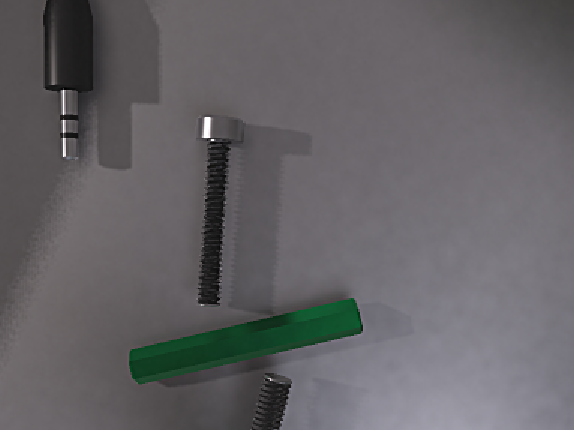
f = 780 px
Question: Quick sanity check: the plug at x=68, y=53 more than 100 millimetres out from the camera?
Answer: yes

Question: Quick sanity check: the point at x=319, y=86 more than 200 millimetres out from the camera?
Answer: no

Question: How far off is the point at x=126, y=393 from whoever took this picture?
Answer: approx. 156 millimetres

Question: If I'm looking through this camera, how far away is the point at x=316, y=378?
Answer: approx. 157 millimetres

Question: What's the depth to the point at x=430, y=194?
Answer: approx. 157 millimetres

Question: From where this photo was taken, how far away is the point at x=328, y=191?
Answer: approx. 157 millimetres

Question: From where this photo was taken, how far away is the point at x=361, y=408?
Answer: approx. 157 millimetres

